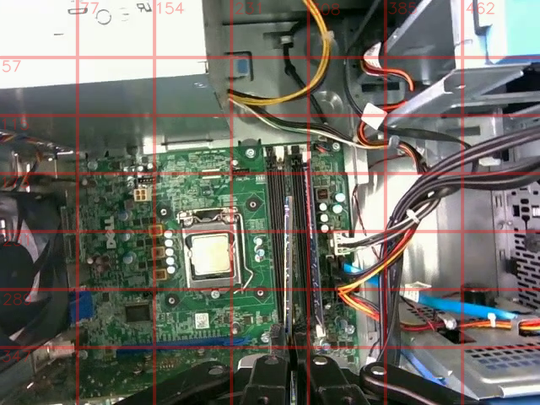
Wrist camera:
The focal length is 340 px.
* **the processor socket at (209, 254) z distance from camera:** 28 cm
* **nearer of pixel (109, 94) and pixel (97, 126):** pixel (109, 94)
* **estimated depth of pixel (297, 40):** 29 cm
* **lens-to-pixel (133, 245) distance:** 28 cm
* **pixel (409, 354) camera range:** 23 cm
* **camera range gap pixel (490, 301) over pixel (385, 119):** 5 cm
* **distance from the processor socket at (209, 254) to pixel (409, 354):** 17 cm
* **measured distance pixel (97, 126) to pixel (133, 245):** 11 cm
